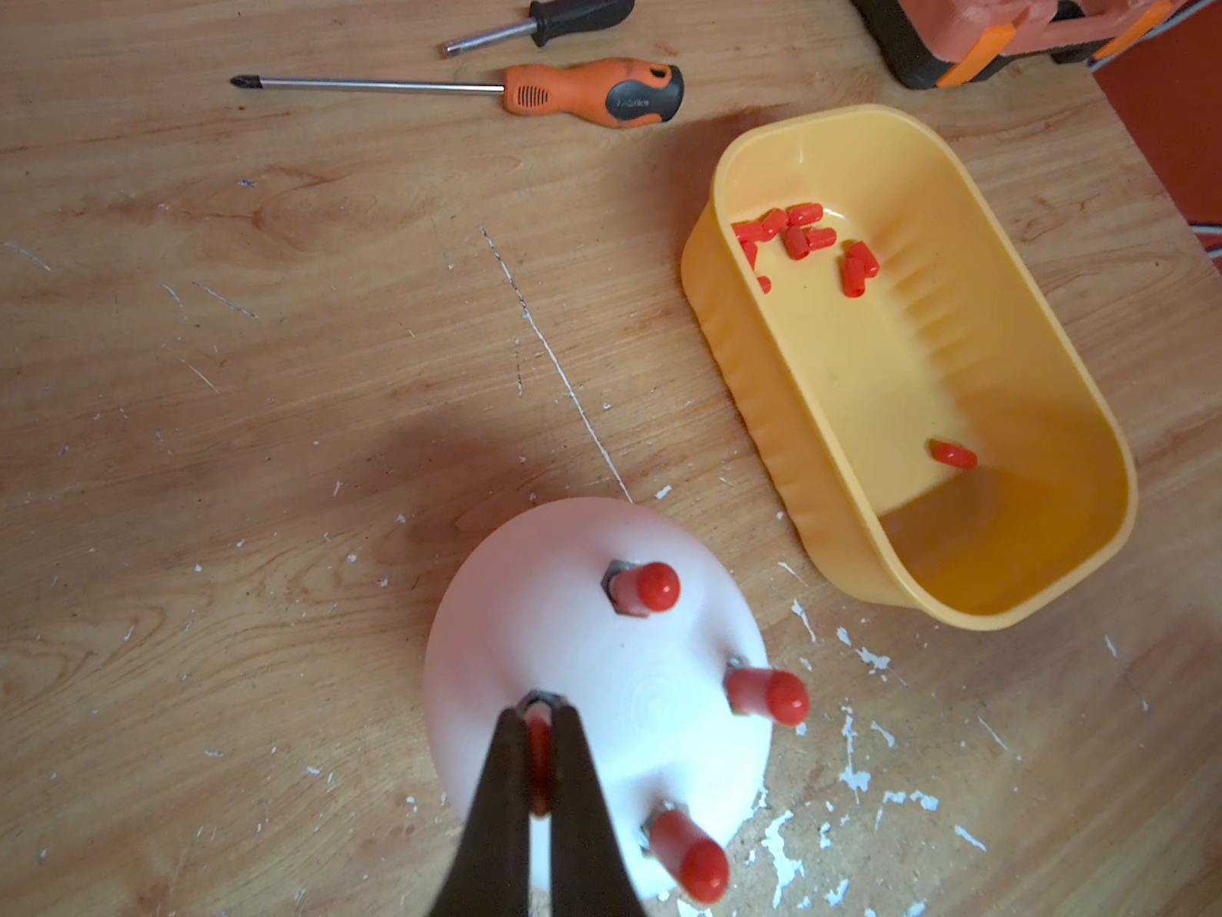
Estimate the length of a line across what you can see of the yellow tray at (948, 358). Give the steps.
True size ≈ 17.1 cm
Opposite edges: (758, 448), (1036, 287)
Size in pixels = √((1036 - 758)² + (448 - 287)²) = 321 px
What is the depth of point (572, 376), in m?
0.281
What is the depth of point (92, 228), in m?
0.250
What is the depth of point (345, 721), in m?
0.219
